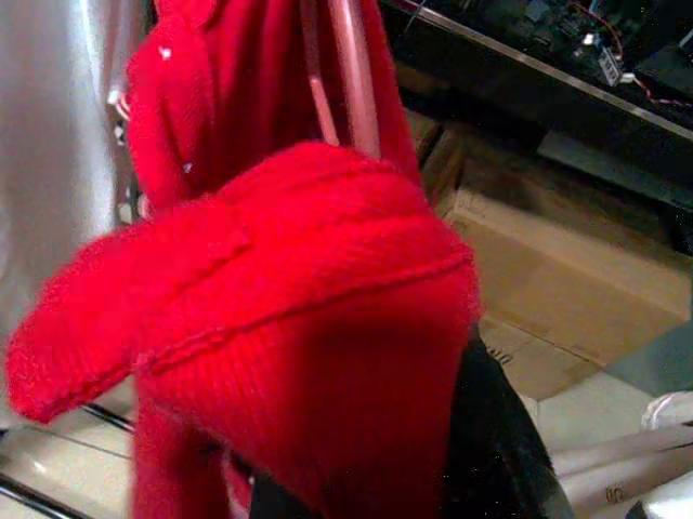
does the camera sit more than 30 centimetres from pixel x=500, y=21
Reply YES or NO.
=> YES
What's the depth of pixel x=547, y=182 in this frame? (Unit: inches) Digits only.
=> 32.9
